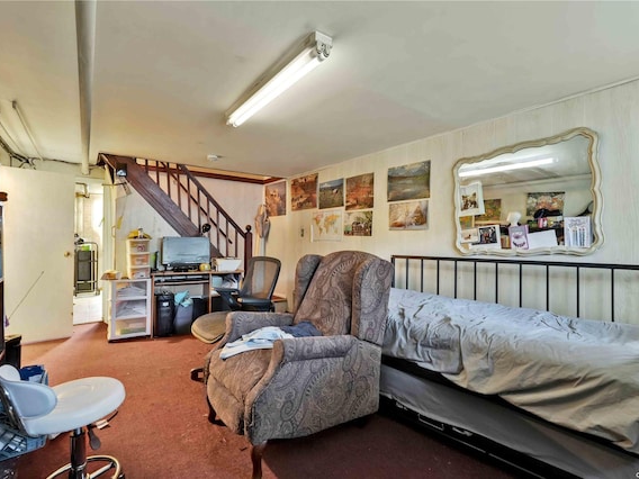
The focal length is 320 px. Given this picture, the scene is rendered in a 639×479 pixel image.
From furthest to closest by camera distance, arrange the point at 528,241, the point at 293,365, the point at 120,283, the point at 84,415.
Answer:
1. the point at 120,283
2. the point at 528,241
3. the point at 293,365
4. the point at 84,415

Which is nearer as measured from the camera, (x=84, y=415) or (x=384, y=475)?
(x=84, y=415)

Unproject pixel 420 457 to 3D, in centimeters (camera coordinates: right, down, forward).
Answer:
(58, 126, 185)

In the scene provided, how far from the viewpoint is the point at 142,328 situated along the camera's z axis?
13.1ft

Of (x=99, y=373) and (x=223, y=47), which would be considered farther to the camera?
(x=99, y=373)

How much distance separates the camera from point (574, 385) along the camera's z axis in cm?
142

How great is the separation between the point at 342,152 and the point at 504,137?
5.56 ft

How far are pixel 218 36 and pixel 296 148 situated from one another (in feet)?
6.57

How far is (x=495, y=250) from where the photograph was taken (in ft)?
8.54

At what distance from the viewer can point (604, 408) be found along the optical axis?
1322 mm

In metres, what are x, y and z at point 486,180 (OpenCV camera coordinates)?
(1.40, -0.49, 2.68)

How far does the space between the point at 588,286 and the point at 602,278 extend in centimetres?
9

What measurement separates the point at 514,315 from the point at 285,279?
365 cm

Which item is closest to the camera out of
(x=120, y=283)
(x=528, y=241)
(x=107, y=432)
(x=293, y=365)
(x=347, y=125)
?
(x=293, y=365)

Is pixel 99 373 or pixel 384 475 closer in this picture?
pixel 384 475

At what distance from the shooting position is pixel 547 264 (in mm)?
2311

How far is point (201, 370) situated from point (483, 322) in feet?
7.78

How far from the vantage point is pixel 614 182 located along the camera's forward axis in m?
2.07

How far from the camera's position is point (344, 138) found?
325 cm

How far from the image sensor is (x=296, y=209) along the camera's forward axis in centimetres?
503

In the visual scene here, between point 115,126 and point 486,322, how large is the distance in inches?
134

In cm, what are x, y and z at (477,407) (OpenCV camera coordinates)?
(89, 95, 181)

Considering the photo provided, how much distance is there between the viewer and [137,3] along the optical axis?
141cm
